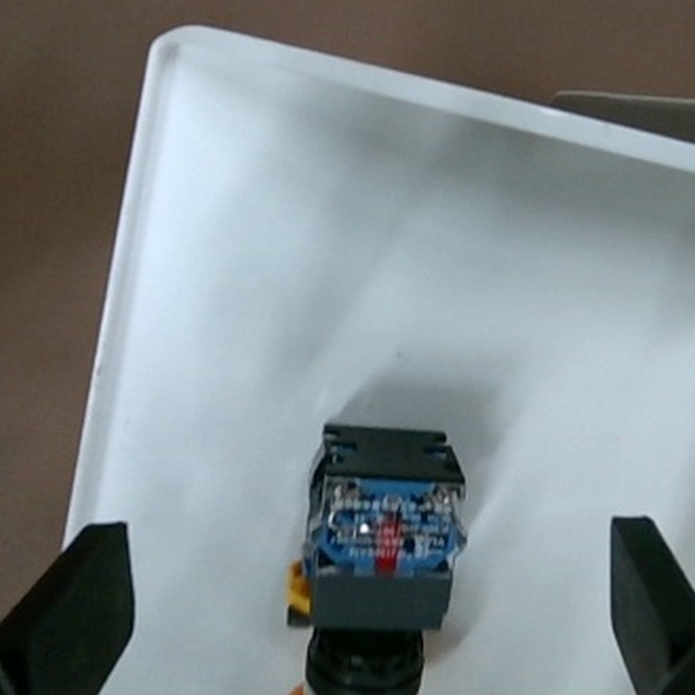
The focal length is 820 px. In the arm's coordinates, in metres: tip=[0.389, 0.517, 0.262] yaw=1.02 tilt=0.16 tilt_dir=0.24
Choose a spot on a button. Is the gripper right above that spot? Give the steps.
Button: at (378, 563)
Going straight down, the gripper lands at: (360, 441)
Offset right in the image ~ 0.003 m
Offset up in the image ~ -0.025 m
Image right, in the arm's axes = (cos(yaw), sin(yaw)) = (cos(1.02), sin(1.02)) = (0.523, 0.852)
Image up, in the arm's axes = (-sin(yaw), cos(yaw)) = (-0.852, 0.523)
Move = offset right * image right + offset up * image up = 0.003 * (0.523, 0.852) + (-0.025) * (-0.852, 0.523) = (0.023, -0.011) m
Goal = tip + move = (0.389, 0.517) + (0.023, -0.011) = (0.412, 0.506) m
Length of the move = sqrt(0.023**2 + (-0.011)**2) = 0.025 m
Lined up (within 0.02 m)? 0.025 >= 0.02, so no
